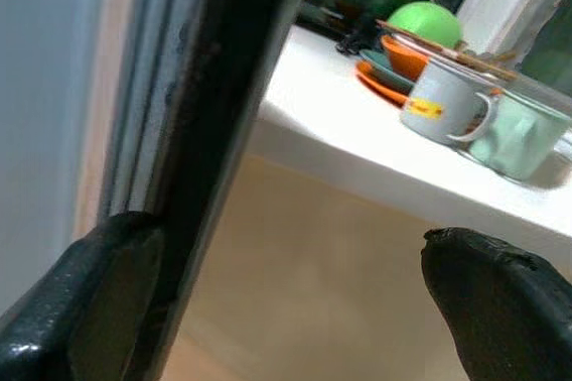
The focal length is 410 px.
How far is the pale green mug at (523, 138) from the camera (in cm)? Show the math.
True size ≈ 5.9 cm
Opposite edges: (493, 120), (549, 154)
Size in pixels = √((549 − 493)² + (154 − 120)²) = 66 px
Distance from the camera = focal length × true size / size in pixels = 410 × 5.9 / 66 = 36.7 cm
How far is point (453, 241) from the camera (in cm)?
8.9
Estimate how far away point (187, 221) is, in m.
0.11
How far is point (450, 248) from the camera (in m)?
0.09
